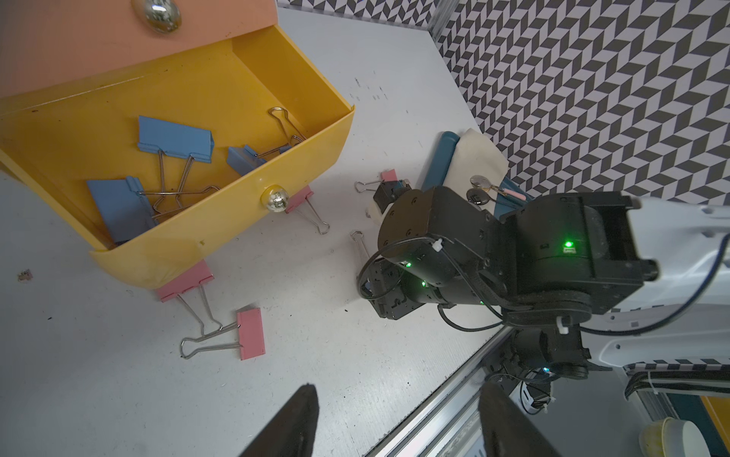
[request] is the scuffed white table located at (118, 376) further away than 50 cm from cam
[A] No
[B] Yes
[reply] A
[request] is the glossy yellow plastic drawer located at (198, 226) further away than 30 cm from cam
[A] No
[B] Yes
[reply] A
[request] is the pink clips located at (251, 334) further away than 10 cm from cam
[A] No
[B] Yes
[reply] B
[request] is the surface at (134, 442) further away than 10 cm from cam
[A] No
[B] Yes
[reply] B
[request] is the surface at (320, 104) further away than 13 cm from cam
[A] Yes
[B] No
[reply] A
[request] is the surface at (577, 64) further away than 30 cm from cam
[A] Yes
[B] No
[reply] A
